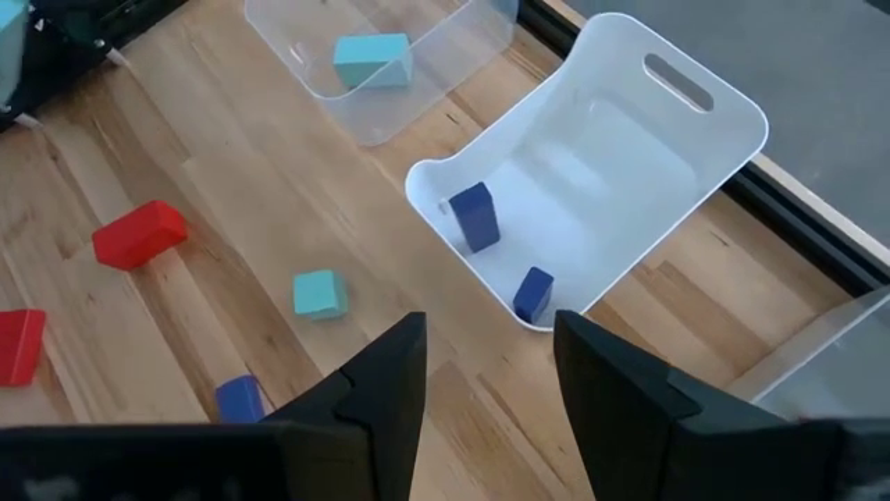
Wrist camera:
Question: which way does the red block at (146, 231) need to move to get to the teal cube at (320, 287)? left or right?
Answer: right

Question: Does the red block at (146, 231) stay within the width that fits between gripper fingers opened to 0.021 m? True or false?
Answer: False.

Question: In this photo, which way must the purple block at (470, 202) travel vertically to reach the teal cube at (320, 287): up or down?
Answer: down

